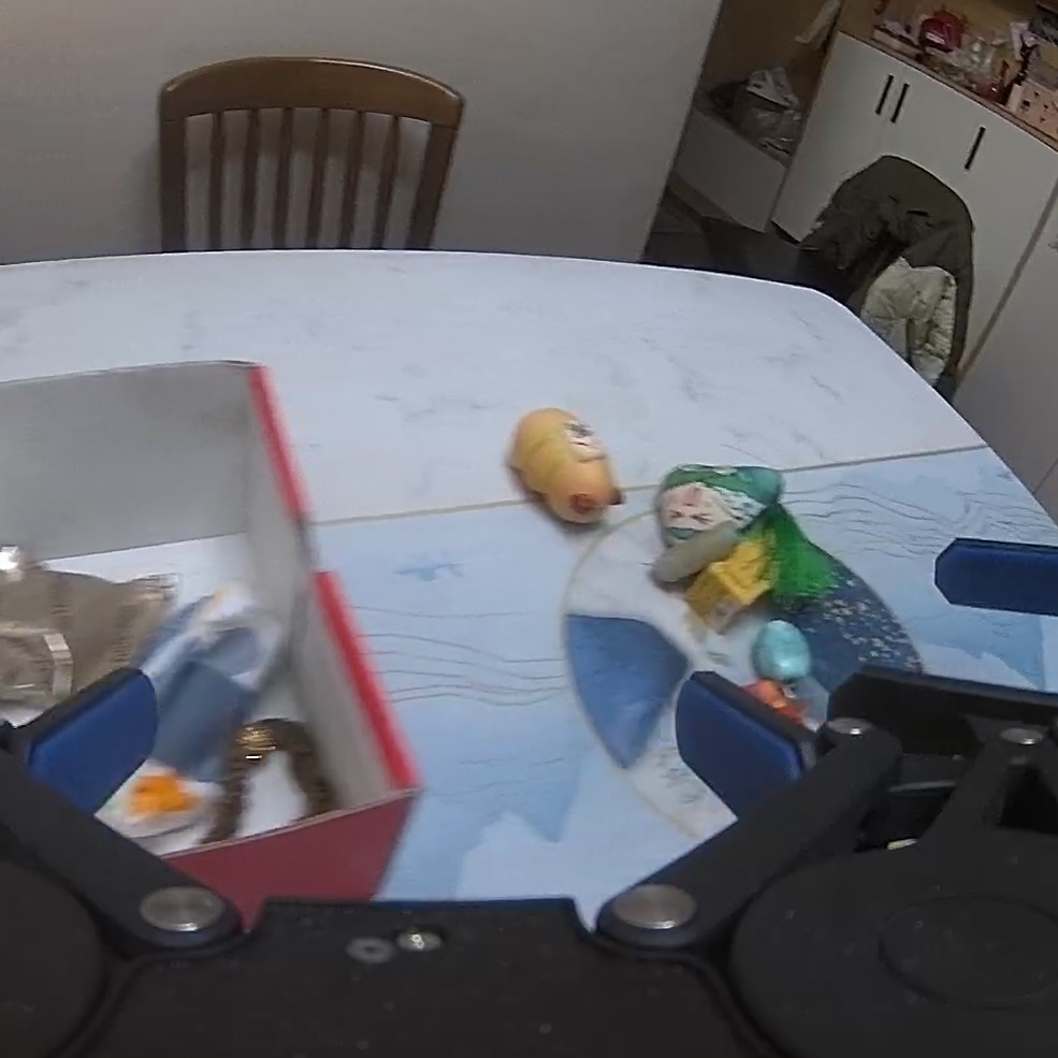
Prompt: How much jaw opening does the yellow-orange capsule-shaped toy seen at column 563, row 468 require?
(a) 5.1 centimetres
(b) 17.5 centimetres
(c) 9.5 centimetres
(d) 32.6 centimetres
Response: a

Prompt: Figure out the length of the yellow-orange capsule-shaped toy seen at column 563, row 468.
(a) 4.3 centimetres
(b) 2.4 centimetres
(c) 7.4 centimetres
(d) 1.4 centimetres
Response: c

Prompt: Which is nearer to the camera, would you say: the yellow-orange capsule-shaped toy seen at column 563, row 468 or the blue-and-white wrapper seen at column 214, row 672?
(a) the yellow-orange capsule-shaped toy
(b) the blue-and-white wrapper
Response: b

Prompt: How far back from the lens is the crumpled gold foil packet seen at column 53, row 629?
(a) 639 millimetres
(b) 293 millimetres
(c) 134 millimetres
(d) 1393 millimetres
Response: b

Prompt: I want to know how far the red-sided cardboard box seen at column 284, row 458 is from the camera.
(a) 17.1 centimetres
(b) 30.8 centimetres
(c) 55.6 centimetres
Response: b

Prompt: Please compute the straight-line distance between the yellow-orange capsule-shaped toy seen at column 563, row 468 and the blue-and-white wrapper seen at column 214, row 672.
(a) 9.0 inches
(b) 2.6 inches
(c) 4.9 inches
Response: a

